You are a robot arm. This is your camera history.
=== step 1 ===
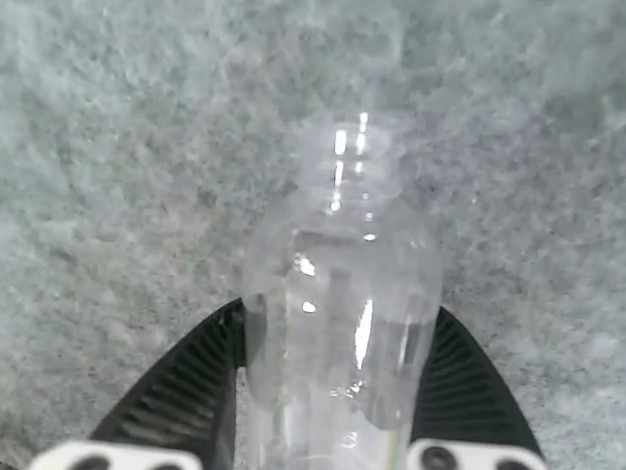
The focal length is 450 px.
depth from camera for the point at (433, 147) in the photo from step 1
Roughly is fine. about 0.11m
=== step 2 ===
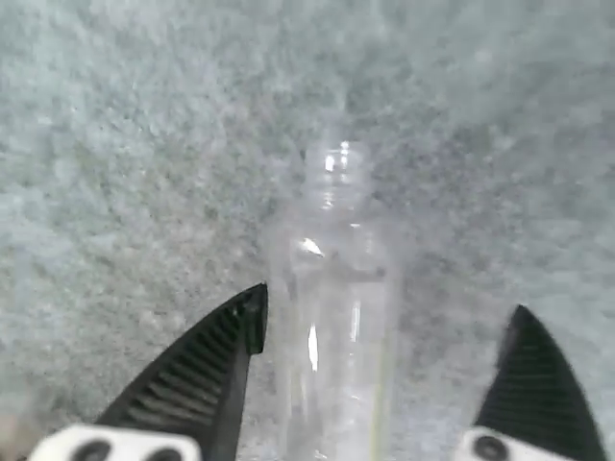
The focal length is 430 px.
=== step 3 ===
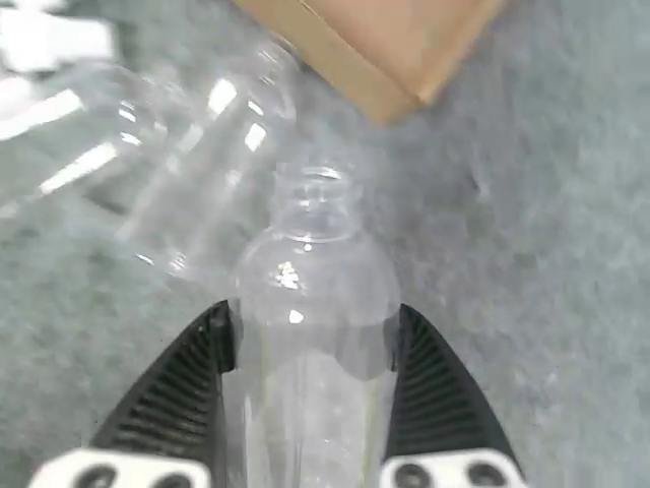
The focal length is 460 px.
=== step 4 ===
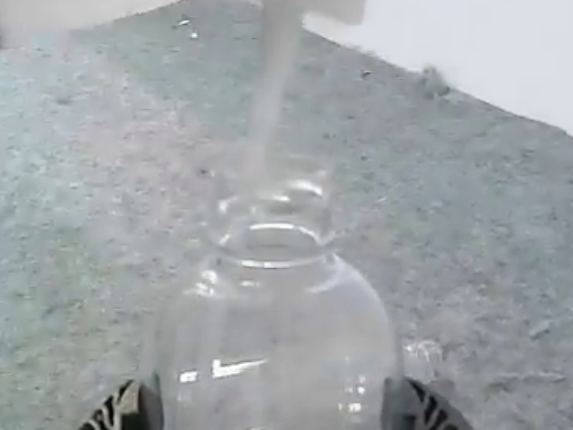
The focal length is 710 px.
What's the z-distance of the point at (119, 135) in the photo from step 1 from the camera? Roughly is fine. about 0.11m
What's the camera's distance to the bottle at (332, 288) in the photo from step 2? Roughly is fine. about 0.15m
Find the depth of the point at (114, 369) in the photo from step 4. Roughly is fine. about 0.30m
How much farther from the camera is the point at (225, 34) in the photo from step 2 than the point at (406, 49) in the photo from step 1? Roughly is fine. 0.03m
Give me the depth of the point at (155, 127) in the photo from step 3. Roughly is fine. about 0.22m
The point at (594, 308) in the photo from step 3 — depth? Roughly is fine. about 0.26m
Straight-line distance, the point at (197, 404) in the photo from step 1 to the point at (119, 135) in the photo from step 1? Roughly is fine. about 0.07m
